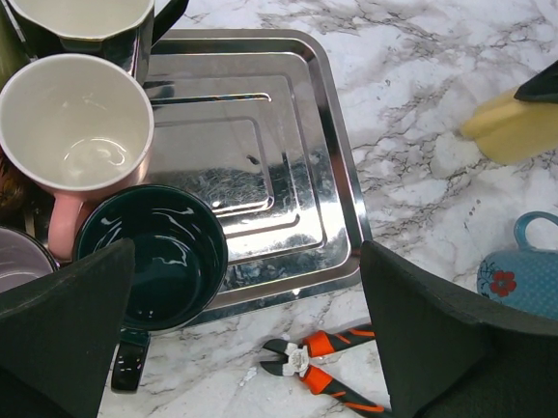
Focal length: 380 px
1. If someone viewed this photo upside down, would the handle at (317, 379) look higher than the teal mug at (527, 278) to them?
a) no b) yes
b) yes
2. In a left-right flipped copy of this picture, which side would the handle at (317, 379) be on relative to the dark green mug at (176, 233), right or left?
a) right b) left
b) left
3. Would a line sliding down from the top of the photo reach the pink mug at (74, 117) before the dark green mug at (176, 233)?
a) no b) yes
b) yes
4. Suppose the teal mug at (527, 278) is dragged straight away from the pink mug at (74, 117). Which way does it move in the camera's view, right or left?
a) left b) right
b) right
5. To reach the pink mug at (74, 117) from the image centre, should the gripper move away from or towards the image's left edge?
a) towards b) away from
a) towards
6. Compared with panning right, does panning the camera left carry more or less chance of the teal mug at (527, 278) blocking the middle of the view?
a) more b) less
b) less
